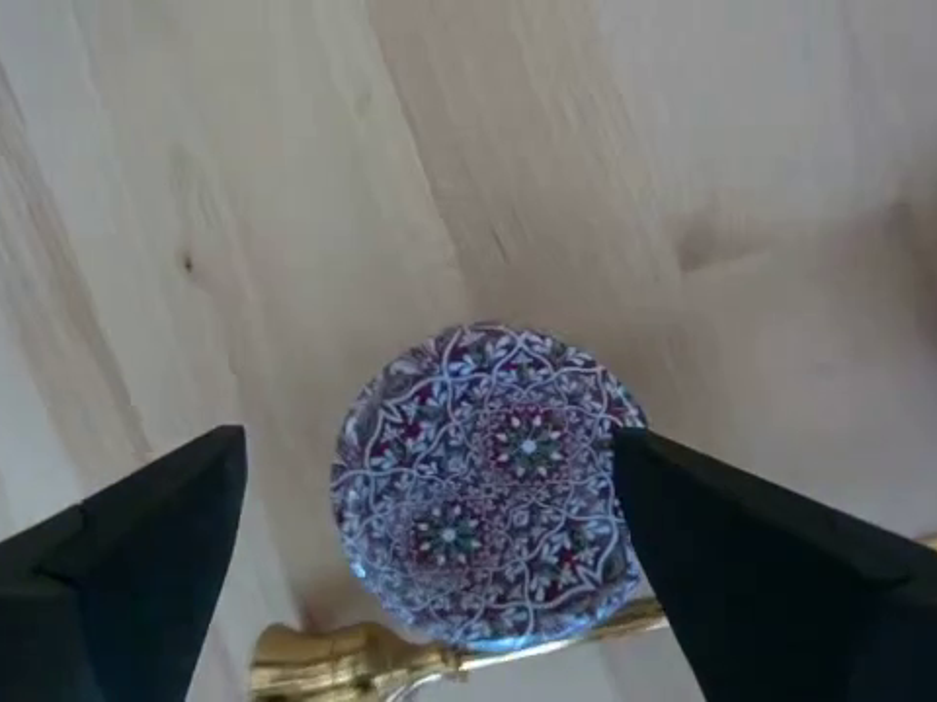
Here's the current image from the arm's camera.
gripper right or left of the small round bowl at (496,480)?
left
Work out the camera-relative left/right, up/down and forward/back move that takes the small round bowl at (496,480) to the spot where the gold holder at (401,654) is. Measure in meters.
0.017 to the left; 0.044 down; 0.025 forward
